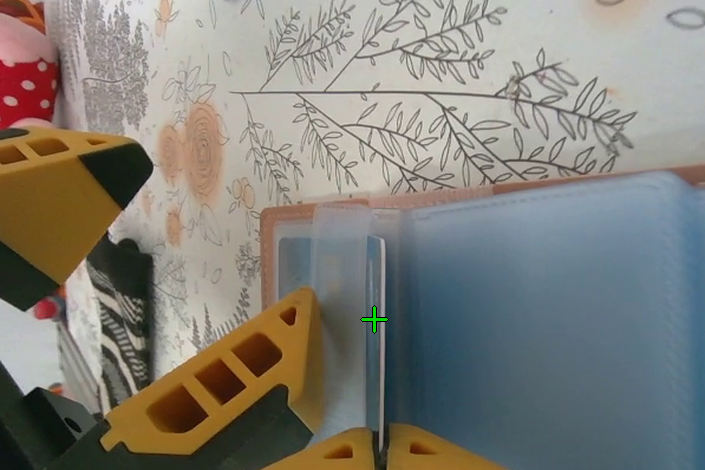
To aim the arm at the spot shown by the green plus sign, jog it 0.1 in to the left and 0.4 in up.
